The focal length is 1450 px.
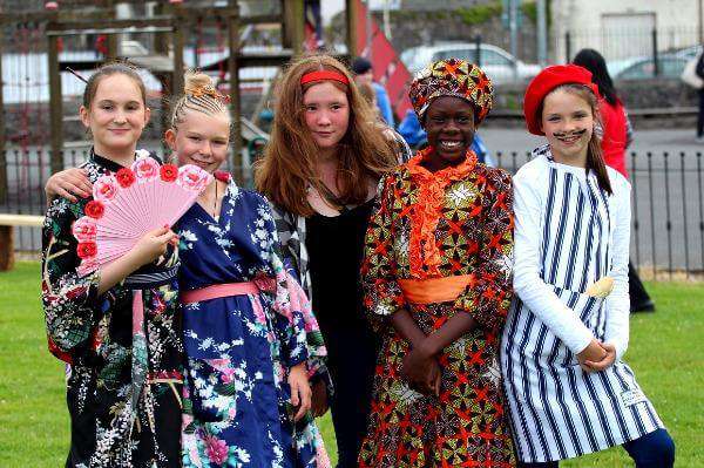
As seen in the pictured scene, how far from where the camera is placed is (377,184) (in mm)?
5199

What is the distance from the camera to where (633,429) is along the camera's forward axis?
4672 millimetres

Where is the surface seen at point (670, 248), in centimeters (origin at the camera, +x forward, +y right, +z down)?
(1242, 273, 12)

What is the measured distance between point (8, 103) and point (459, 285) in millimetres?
23334

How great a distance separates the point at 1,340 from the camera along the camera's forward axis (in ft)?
30.3

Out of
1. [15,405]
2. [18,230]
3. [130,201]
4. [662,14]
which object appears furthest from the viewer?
[662,14]

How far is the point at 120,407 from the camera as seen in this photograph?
4441mm

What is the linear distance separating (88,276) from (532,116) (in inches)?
64.7

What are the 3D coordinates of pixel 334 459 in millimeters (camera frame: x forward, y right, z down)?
(6480, -76, 1006)

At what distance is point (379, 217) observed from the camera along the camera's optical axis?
4.86 meters

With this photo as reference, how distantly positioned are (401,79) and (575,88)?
12689 mm

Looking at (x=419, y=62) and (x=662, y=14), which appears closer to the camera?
(x=419, y=62)

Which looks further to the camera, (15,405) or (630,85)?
(630,85)

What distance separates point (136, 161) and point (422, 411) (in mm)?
1242

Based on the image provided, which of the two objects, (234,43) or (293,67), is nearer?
(293,67)

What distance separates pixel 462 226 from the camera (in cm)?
472

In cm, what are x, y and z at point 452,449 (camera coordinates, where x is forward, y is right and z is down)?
(468, 32, 70)

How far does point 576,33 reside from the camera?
3850cm

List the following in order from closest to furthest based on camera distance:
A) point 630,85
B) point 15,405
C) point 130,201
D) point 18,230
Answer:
point 130,201
point 15,405
point 18,230
point 630,85

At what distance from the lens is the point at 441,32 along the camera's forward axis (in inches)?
1577

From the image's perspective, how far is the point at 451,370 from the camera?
4719 mm

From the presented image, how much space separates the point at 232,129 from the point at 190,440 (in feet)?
4.74

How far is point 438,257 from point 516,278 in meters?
0.27
